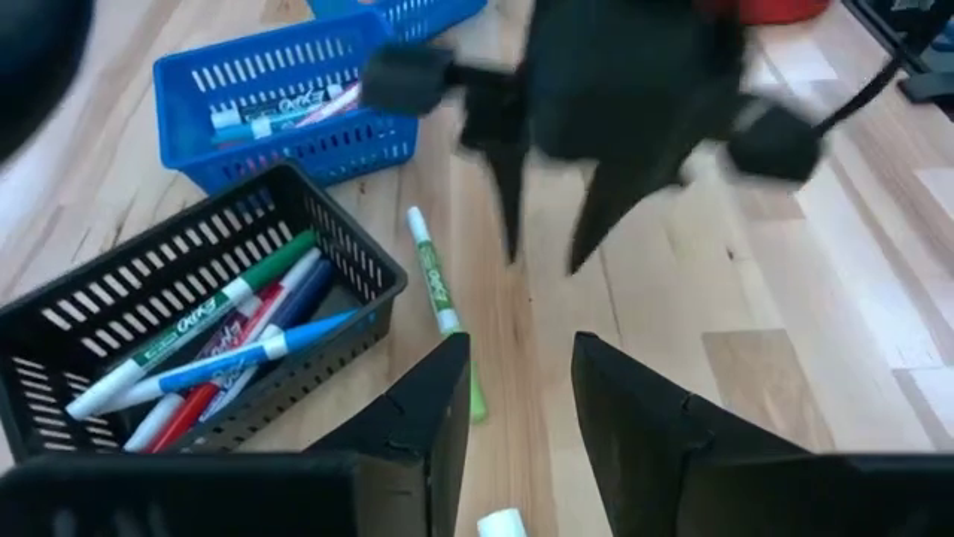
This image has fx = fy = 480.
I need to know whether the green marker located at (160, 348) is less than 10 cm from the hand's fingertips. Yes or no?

no

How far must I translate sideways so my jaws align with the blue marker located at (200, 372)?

left by 14.3 cm

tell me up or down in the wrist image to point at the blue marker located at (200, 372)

down

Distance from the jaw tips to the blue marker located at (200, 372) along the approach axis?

about 10.1 cm

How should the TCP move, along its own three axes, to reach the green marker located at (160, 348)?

left by 16.5 cm, then down by 5.7 cm, then forward by 10.7 cm

